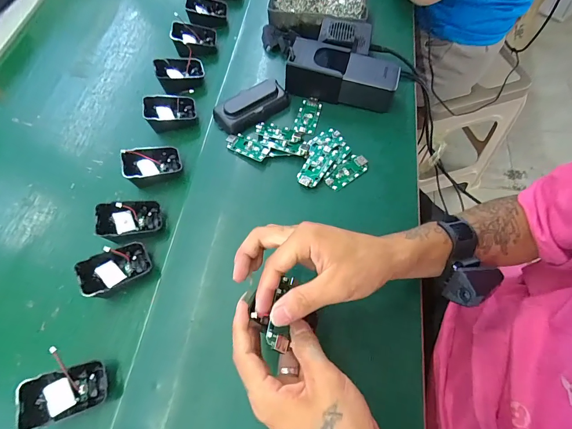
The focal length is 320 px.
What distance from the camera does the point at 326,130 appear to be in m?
0.452

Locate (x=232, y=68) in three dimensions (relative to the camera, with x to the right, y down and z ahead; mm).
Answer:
(-83, -230, 500)

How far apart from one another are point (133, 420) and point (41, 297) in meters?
0.179

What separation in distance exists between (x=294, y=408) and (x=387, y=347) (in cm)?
14.6

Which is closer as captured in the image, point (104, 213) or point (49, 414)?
point (49, 414)

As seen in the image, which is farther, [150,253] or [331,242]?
[150,253]

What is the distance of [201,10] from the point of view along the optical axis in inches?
21.75

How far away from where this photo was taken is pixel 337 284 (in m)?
0.257

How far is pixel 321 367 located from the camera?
24.9 centimetres

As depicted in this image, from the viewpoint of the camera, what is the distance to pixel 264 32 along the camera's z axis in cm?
51.6

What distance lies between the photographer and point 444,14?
59.6cm

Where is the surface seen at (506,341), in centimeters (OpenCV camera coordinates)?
(25.8, 14.8, 37.0)

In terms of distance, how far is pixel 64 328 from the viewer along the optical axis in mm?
375

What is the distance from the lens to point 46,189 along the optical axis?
45.0 cm

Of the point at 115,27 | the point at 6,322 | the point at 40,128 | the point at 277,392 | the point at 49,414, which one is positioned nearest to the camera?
the point at 277,392

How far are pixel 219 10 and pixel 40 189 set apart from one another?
1.318 feet

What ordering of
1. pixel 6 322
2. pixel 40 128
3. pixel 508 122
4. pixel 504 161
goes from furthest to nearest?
pixel 504 161
pixel 508 122
pixel 40 128
pixel 6 322

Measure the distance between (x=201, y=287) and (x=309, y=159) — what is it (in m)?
0.209

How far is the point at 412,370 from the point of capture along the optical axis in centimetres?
32.5

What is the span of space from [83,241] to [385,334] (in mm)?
376

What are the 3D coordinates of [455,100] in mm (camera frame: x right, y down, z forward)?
(421, -282, 767)

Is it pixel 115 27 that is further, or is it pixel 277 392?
pixel 115 27

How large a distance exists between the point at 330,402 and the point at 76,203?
15.75 inches
